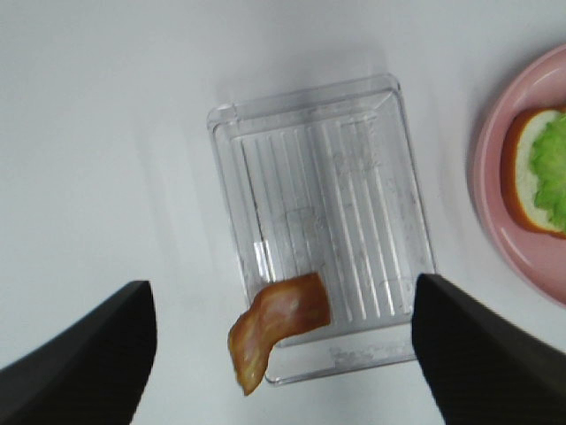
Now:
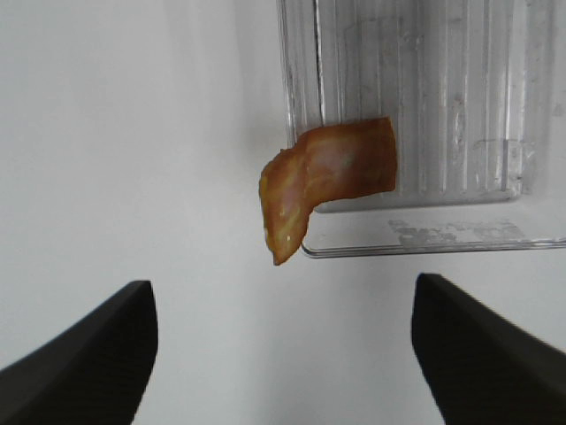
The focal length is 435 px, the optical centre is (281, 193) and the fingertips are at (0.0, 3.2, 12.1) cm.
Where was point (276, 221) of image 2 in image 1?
[242, 364]
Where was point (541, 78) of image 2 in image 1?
[410, 237]
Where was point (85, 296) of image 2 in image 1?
out of view
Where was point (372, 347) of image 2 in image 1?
out of view
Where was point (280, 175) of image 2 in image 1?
[242, 332]
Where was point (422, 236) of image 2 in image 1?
[350, 359]
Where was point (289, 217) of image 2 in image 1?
[251, 359]
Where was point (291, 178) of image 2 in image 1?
[250, 331]
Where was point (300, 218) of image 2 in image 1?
[260, 358]
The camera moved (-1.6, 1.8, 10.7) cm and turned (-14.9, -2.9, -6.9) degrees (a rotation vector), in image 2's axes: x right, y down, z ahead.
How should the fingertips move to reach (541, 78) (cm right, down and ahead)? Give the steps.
Same point in image 1: (410, 237)
Lens distortion: small
Without the rotation = (410, 237) rotated by (14.9, 2.9, 6.9) degrees = (435, 140)
Disparity in x = 435 - 541 = -106 px
Pixels from centre = 435 - 281 = 154 px
Depth = (focal length · move right - pixels from centre · move ahead) / disparity = (435 · (-1.6) - 154 · 10.7) / (-106) = (-696 - 1647.8) / (-106) = -2343.8 / (-106) = 22.1 cm
Right of the camera ≈ 13.0 cm
Down from the camera ≈ -5.8 cm
From the fingertips = (right, down, depth) - fingertips = (13.0, -5.8, 22.1) - (0.0, 3.2, 12.1) = (13.0, -9.0, 10.0) cm
If I closed now, would that point be between the fingertips? no
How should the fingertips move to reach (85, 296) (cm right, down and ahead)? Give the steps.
Same point in image 1: out of view, so can't triangulate
Depth ≈ 28.1 cm
Right of the camera ≈ -12.5 cm
Down from the camera ≈ 6.6 cm
From the fingertips = (right, down, depth) - fingertips = (-12.5, 6.6, 28.1) - (0.0, 3.2, 12.1) = (-12.5, 3.4, 16.0) cm
If I closed now, would that point be between the fingertips? no
